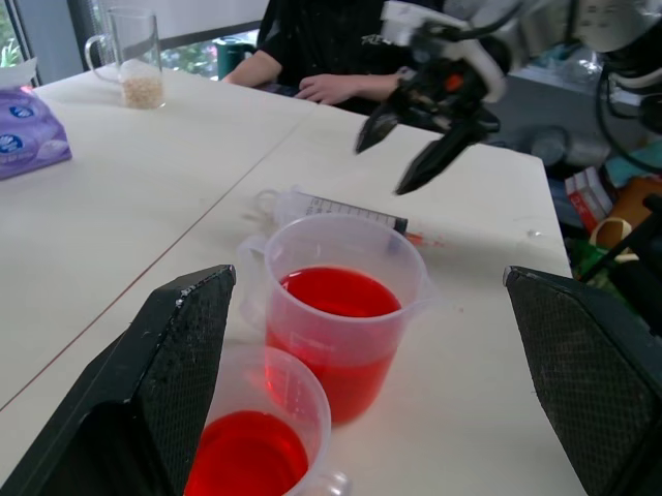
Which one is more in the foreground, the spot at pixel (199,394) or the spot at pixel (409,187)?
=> The spot at pixel (199,394).
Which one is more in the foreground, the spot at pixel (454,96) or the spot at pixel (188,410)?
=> The spot at pixel (188,410).
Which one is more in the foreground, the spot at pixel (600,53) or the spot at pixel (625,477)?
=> The spot at pixel (625,477).
